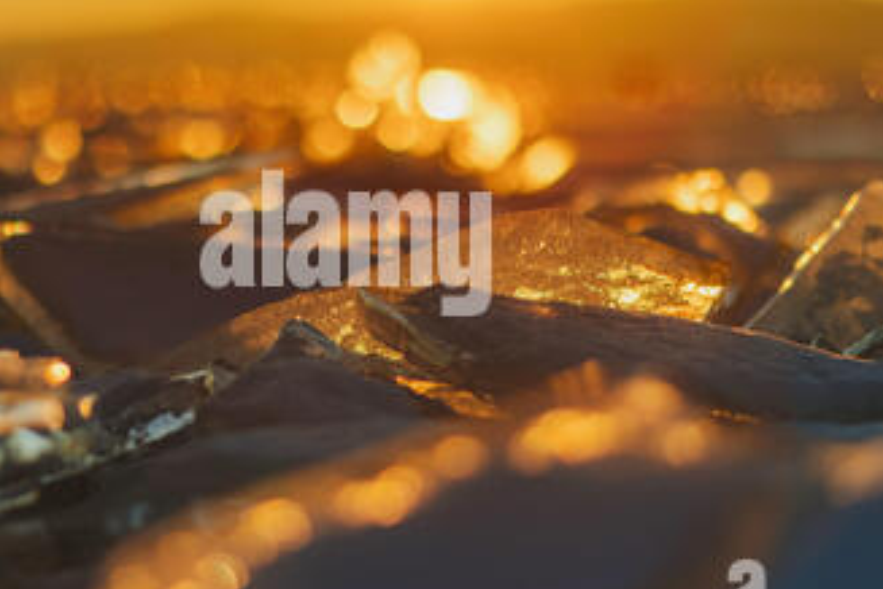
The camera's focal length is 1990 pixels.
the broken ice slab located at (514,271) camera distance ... 115 cm
